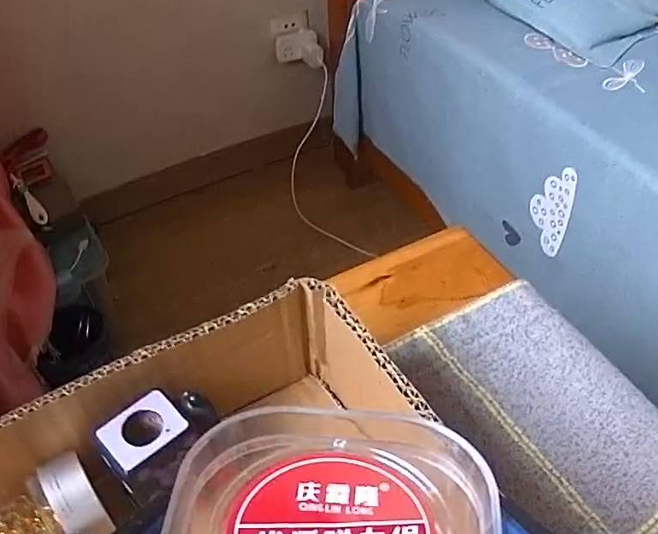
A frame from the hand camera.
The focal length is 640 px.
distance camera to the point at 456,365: 326 millimetres.
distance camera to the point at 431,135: 989 millimetres.
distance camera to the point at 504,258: 907 millimetres.
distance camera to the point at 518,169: 825 millimetres.
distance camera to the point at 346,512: 117 millimetres.
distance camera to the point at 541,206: 804 millimetres.
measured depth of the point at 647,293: 672 millimetres.
